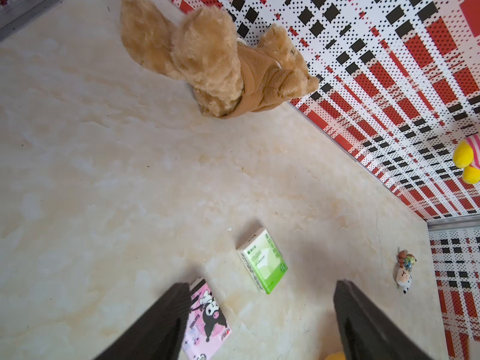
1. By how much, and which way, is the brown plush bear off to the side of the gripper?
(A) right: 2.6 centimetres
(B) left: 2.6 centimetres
B
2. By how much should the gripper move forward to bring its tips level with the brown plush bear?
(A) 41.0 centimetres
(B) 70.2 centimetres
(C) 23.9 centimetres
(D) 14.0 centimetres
C
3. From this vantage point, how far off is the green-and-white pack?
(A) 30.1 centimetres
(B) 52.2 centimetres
A
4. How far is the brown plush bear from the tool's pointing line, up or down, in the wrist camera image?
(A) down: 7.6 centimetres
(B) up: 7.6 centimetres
B
